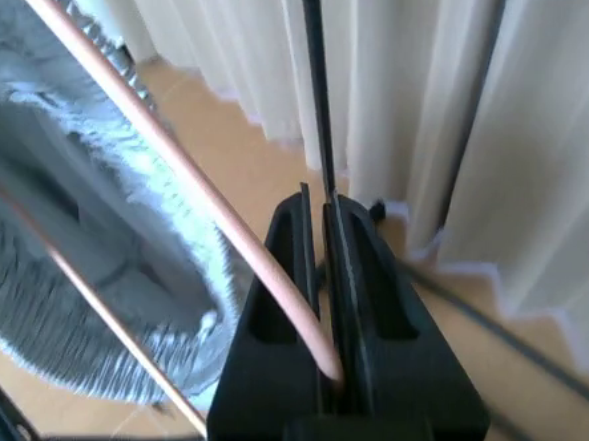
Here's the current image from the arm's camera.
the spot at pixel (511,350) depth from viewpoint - 0.97 m
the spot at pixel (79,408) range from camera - 1.10 m
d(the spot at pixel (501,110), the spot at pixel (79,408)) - 1.18 m
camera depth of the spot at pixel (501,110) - 0.70 m
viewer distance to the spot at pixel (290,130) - 1.17 m
